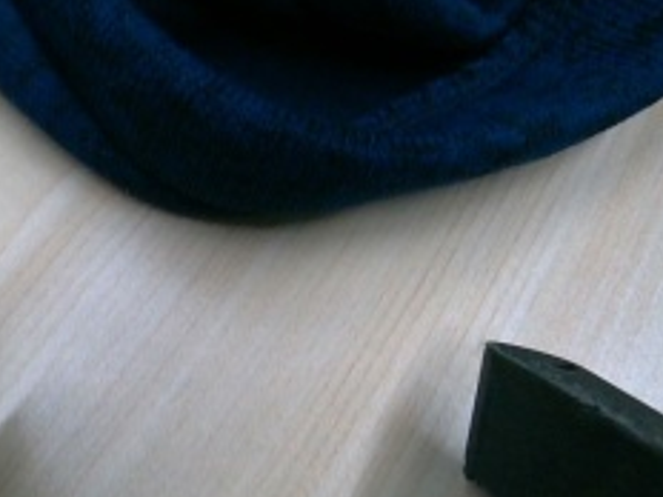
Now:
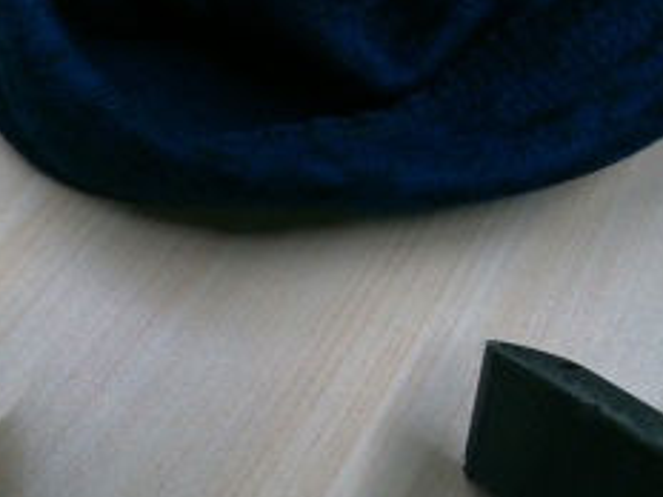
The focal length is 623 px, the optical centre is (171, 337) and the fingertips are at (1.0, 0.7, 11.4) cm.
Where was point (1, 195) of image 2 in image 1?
[0, 234]
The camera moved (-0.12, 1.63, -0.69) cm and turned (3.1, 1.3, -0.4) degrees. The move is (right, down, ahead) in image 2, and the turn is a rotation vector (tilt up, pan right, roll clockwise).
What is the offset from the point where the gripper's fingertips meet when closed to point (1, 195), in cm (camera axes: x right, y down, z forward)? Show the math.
Same point in image 1: (0, 234)
Lens distortion: small
Corrected for the turn = (0, 234) rotated by (-3.1, -1.3, 0.4) degrees = (-13, 267)
Disparity in y = 267 - 195 = 72 px
Pixels from centre = 267 - 337 = -70 px
Depth = (focal length × move down - pixels from centre × move ahead) / disparity = (623 × 1.63 - (-70) × (-0.69)) / 72 = (1015.49 - 48.3) / 72 = 967.19 / 72 = 13.4 cm
Right of the camera = (x - centre x) × depth / focal length = (1 - 171) × 13.4 / 623 = -3.7 cm
Down from the camera = (y - centre y) × depth / focal length = (195 - 337) × 13.4 / 623 = -3.1 cm
From the fingertips = (right, down, depth) - fingertips = (-3.7, -3.1, 13.4) - (1.0, 0.7, 11.4) = (-4.7, -3.8, 2.0) cm
Between the fingers? no
